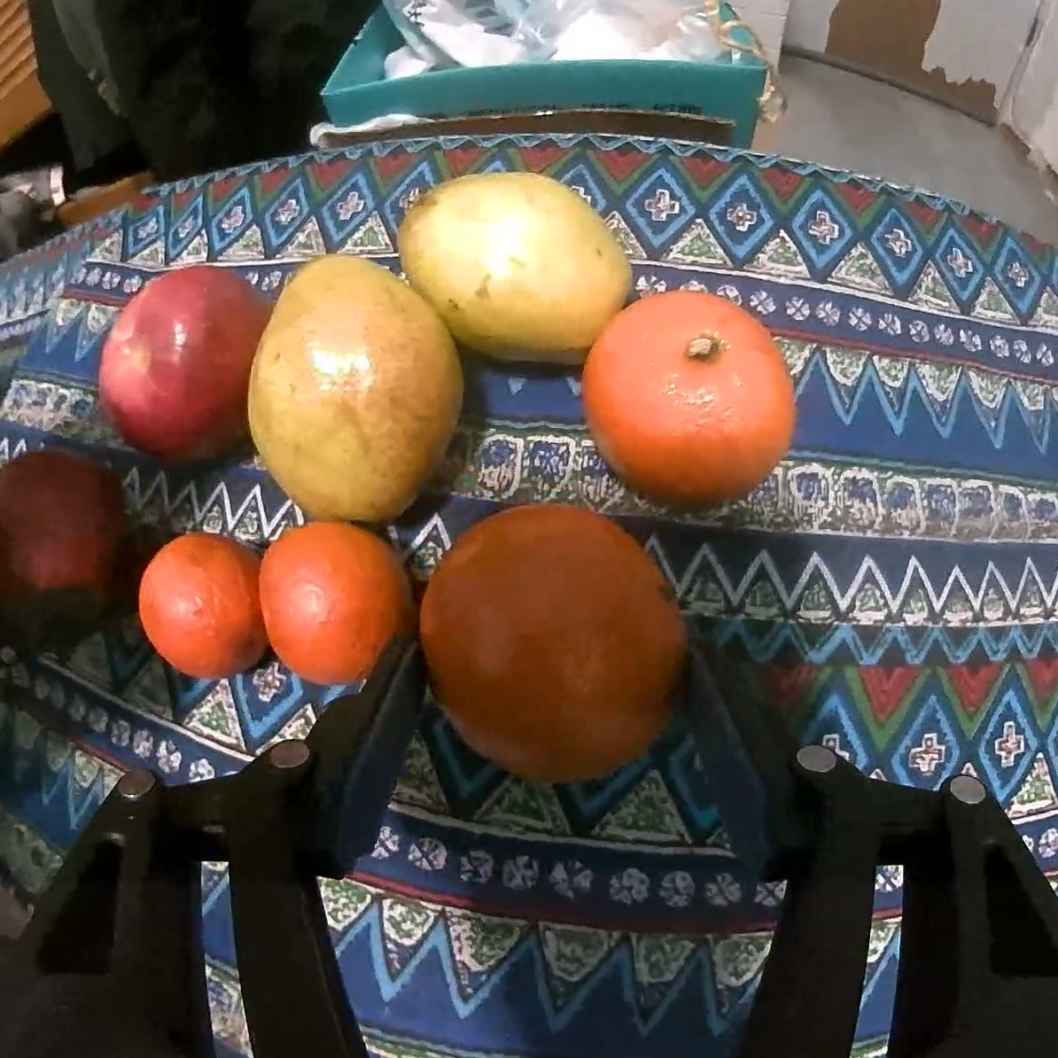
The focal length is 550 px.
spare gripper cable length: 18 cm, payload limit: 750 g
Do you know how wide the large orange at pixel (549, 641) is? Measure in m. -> Approximately 0.055 metres
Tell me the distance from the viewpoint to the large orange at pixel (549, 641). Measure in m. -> Approximately 0.101 metres
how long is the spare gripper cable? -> 18 cm
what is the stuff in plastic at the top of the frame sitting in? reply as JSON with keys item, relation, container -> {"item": "plastic bags", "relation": "in", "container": "teal box"}
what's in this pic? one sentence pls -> A black two-fingered gripper is positioned around a round orange-brown fruit on a patterned cloth, with several other fruits nearby.
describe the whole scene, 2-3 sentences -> Assorted red, yellow and orange fruits are grouped on a surface covered by a blue cloth with zigzag and diamond patterns. Black gripper fingers reach in from the bottom of the view. Behind the surface there's an open teal box, a dark area on the left and a grey floor with a worn wall on the right.
